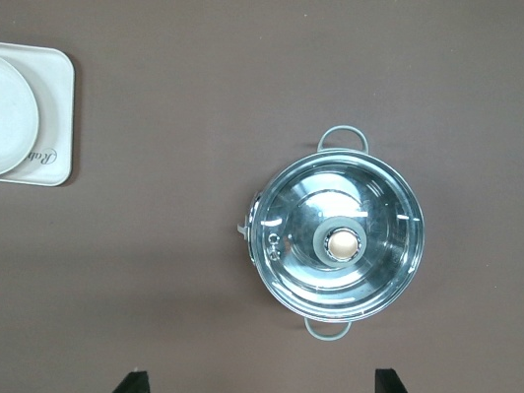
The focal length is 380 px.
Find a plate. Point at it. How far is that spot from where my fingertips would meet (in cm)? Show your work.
Where the fingertips would meet: at (263, 376), depth: about 16.4 cm
Plate: at (4, 123), depth: about 63.1 cm
Forward = object depth - fingertip depth = 63.1 - 16.4 = 46.7 cm
Right of the fingertips: about -46.3 cm
Down from the fingertips: about -25.1 cm
Distance = sqrt(forward^2 + right^2 + down^2) = sqrt(46.7^2 + (-46.3)^2 + (-25.1)^2) = 70.4 cm
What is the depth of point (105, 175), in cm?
64.5
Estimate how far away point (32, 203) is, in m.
0.65
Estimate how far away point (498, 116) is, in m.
0.64
